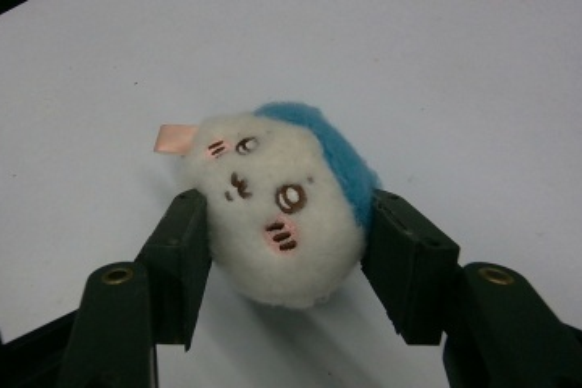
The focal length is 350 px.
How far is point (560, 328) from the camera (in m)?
0.051
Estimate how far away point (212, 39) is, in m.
0.188
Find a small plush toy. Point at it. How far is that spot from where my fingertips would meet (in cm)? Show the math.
Where the fingertips would meet: at (284, 214), depth: about 11.2 cm
Small plush toy: at (286, 181), depth: about 7.4 cm
Ahead = object depth - fingertip depth = 7.4 - 11.2 = -3.8 cm
Right of the fingertips: about -0.2 cm
Down from the fingertips: about -0.9 cm
Total distance = sqrt(ahead^2 + right^2 + down^2) = sqrt((-3.8)^2 + (-0.2)^2 + (-0.9)^2) = 3.9 cm
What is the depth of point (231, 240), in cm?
7.6
